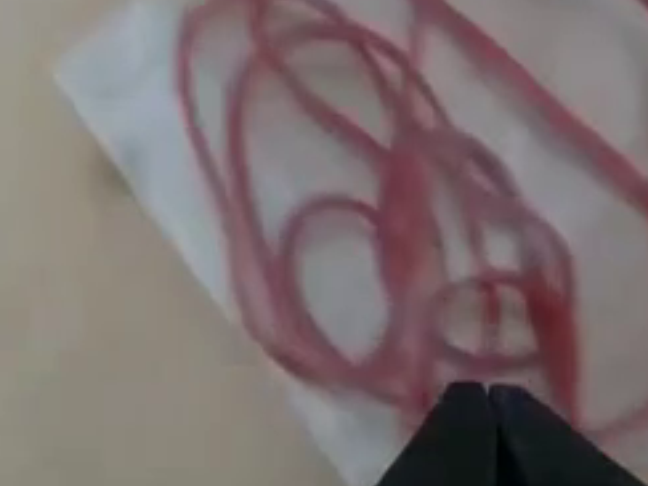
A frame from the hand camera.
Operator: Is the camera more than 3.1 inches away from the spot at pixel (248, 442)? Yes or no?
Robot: yes
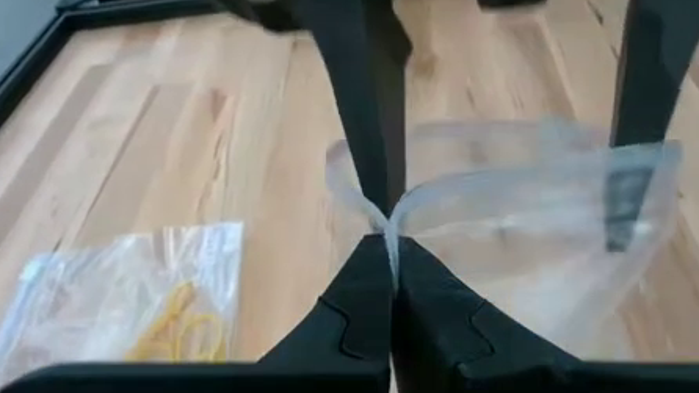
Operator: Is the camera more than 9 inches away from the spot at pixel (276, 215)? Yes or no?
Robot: yes
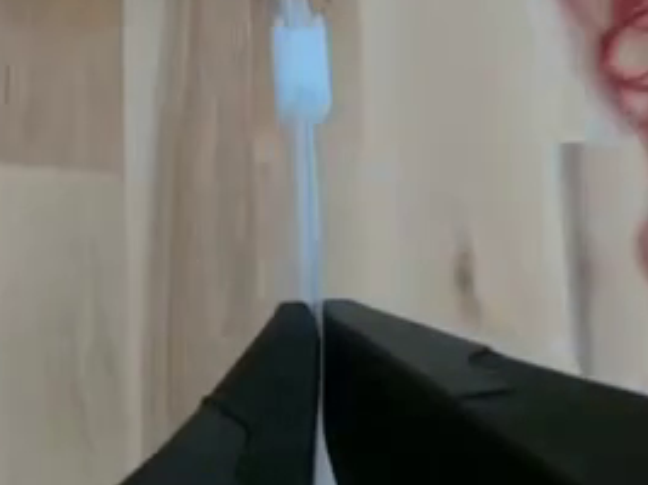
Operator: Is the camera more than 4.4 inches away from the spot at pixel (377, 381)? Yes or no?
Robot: no
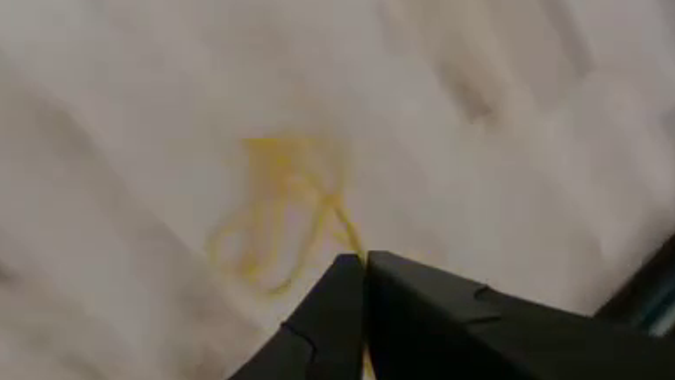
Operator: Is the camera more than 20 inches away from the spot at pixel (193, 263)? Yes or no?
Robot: no
